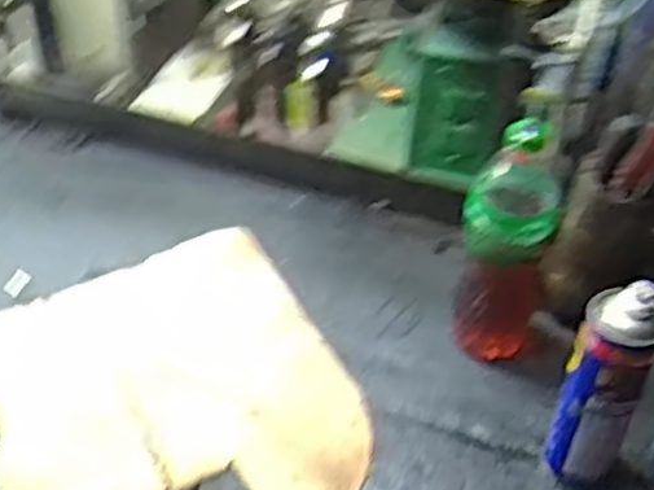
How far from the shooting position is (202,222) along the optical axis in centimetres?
107.7

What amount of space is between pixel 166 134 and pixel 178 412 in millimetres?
428

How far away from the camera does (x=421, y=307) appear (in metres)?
1.014

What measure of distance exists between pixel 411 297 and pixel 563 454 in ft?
0.862

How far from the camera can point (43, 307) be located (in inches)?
38.88

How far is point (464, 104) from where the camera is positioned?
3.787ft

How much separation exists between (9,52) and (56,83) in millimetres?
85

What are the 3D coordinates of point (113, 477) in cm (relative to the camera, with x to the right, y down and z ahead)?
(-19.2, 20.8, 82.4)

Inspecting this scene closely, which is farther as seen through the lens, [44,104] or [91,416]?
[44,104]

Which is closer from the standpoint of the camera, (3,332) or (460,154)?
(3,332)

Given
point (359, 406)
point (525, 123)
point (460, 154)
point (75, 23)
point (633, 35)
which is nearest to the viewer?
point (525, 123)

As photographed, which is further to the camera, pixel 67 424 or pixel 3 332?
pixel 3 332

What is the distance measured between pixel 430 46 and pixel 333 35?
10.38 inches

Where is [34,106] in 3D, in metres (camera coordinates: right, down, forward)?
(-0.368, -0.173, 1.184)

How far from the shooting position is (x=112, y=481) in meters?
0.822

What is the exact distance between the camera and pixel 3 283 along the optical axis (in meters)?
0.996

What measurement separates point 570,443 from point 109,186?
607 mm

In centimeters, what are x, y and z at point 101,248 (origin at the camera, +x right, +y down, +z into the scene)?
(-25.2, 0.4, 104.4)

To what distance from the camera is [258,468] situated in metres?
0.844

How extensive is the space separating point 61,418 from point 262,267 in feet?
0.961

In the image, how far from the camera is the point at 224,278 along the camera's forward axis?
1009 mm

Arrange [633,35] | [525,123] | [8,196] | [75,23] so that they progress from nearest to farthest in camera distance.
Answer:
[525,123] < [8,196] < [633,35] < [75,23]

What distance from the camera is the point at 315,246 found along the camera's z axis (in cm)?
108.8
